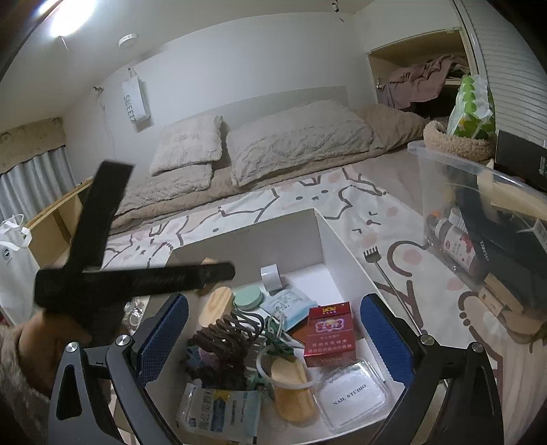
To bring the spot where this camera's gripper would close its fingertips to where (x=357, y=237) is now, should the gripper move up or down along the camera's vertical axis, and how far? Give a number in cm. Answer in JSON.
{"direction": "up", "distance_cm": 3.3}

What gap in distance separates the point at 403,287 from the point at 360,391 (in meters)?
0.182

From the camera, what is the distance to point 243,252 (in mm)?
359

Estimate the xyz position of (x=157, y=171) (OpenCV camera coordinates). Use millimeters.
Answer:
(-587, -317, 891)

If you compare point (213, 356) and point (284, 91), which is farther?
point (284, 91)

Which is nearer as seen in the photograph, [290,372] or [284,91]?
[290,372]

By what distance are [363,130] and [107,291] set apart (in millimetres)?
1007

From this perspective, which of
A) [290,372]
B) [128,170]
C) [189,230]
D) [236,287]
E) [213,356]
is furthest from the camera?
[189,230]

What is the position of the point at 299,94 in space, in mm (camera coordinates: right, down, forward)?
(142, -834, 1041)

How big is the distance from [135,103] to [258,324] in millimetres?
1286

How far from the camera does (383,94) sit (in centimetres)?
99.8

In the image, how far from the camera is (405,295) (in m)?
0.268

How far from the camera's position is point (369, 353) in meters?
0.201

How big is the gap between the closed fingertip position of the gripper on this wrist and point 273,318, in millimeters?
179

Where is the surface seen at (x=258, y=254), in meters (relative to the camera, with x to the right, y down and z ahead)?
(-0.030, 0.033, 0.365)

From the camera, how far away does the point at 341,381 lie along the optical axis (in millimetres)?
183

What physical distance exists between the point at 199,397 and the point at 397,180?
72.0 cm

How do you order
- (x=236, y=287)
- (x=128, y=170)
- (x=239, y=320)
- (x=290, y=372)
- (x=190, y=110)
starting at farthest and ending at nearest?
(x=190, y=110), (x=236, y=287), (x=239, y=320), (x=290, y=372), (x=128, y=170)

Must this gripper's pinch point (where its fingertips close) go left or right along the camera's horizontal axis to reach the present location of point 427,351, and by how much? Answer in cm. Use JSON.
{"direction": "right", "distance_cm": 5.7}

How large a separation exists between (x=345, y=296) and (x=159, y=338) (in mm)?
262

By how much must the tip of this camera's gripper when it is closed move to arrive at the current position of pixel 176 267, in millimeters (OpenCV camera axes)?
(-63, -16, -8)

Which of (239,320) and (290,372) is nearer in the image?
(290,372)

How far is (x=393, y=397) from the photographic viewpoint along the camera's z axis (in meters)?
0.137

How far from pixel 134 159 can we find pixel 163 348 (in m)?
1.428

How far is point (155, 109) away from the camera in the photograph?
37.15 inches

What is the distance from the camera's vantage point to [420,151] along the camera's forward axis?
0.841 feet

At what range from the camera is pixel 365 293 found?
196 millimetres
